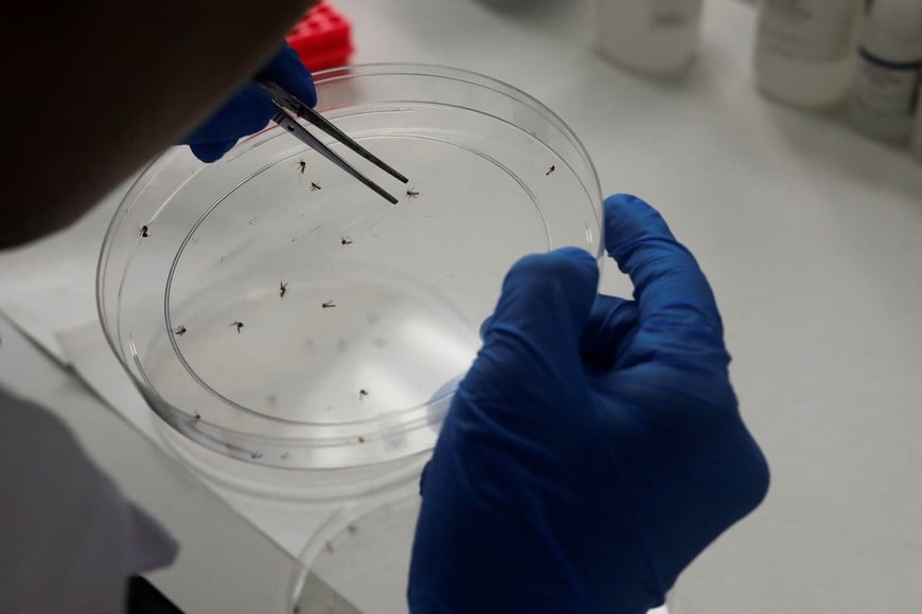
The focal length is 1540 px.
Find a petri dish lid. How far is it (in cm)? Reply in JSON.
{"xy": [339, 268], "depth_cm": 48.0}
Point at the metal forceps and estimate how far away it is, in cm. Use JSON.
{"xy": [316, 119], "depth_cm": 41.6}
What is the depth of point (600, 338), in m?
0.393
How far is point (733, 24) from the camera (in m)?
0.590
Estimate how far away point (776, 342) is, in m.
0.472
